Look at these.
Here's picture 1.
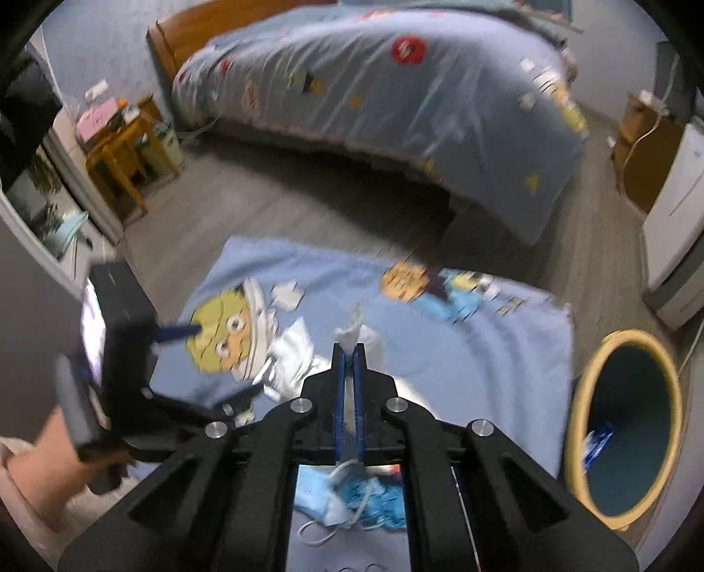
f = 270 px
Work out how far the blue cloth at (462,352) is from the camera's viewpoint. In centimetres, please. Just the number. 27.0
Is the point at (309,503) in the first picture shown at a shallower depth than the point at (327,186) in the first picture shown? yes
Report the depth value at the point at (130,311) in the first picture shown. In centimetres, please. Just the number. 10.1
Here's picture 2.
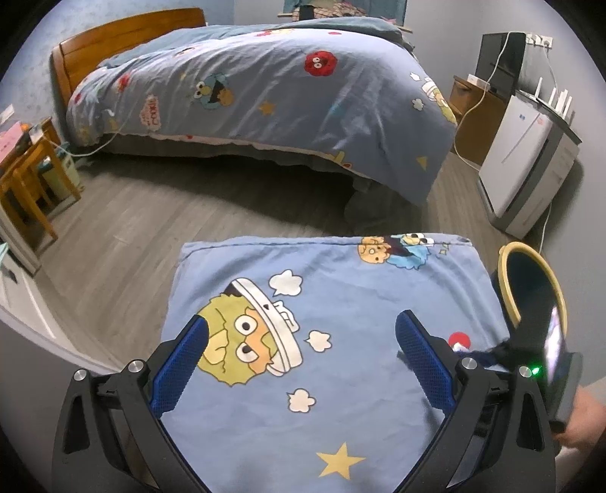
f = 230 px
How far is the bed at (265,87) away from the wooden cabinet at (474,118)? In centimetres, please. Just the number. 125.0
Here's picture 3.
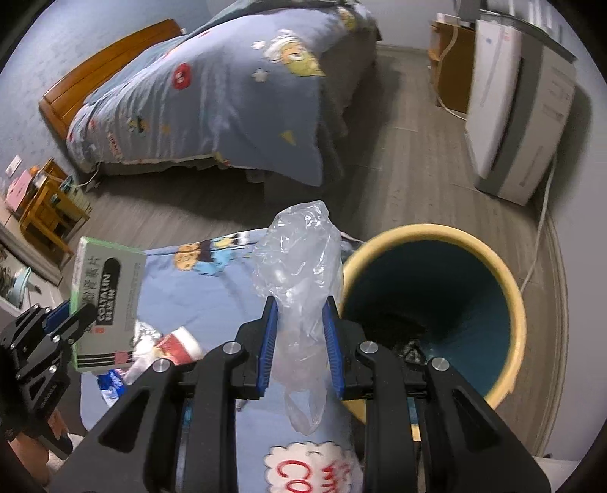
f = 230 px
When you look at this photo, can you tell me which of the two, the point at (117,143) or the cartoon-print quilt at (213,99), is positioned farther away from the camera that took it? point at (117,143)
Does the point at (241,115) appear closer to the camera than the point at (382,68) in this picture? yes
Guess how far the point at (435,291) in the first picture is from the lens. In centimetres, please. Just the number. 31.2
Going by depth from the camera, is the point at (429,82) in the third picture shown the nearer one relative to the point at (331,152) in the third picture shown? no
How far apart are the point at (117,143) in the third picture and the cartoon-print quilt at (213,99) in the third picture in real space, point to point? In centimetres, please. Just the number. 69.4
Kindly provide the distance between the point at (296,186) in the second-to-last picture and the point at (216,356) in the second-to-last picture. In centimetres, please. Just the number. 66.9
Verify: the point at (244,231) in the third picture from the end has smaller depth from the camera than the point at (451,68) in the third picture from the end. no
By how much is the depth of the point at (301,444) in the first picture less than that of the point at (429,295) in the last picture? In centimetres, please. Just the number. 29.0
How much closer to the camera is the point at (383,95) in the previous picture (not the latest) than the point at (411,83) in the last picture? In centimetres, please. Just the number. 69.7
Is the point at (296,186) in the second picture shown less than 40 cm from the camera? no
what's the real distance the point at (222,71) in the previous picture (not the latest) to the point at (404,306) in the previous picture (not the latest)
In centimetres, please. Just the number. 71.9
